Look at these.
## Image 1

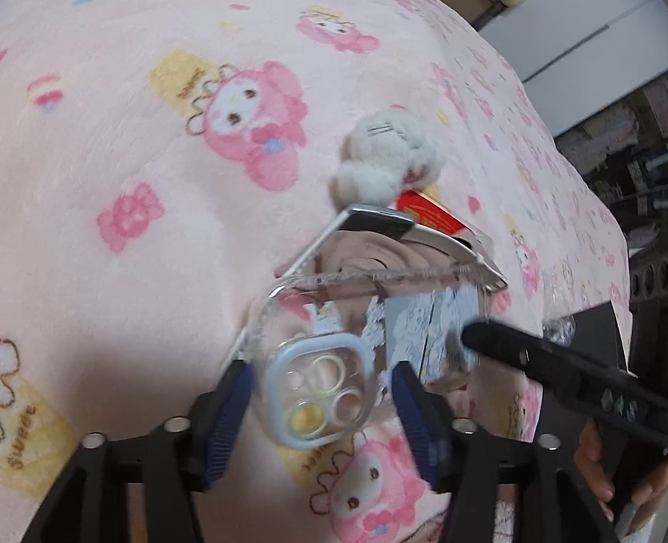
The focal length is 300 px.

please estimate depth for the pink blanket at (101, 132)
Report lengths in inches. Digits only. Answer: 3.7
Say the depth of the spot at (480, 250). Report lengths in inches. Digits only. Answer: 8.7
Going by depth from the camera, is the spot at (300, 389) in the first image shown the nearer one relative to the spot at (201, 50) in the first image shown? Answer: yes
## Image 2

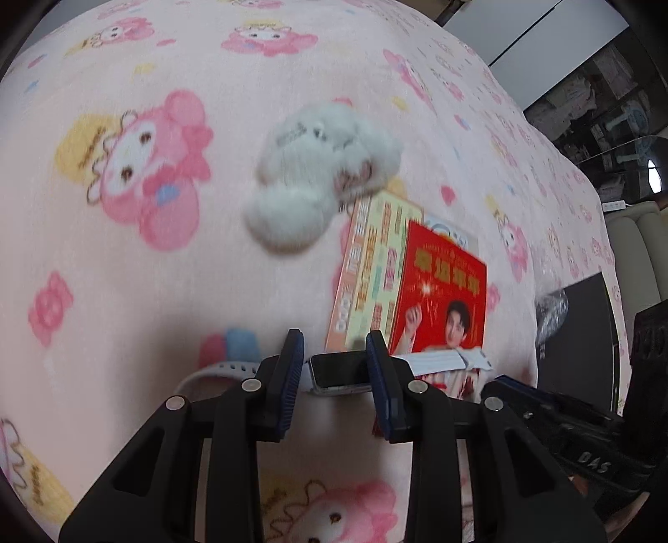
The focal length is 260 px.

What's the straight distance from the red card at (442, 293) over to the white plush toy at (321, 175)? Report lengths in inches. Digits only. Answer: 4.3
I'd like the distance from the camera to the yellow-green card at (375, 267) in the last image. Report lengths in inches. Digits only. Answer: 5.7
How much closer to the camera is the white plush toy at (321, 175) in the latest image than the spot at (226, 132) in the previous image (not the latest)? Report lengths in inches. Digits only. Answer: 0.9
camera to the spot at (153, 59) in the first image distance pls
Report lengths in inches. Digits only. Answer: 4.6
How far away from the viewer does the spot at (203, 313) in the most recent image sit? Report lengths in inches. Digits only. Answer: 3.9
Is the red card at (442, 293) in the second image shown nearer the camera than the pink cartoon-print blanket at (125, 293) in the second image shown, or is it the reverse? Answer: pink cartoon-print blanket
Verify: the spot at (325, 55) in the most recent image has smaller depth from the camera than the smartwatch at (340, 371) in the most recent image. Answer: no
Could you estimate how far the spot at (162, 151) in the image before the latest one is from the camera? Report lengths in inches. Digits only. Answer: 4.6
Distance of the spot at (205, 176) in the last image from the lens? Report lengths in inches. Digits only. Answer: 4.2
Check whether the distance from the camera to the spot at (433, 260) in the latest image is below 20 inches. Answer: yes
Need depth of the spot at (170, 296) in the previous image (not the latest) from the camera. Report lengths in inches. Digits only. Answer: 4.3
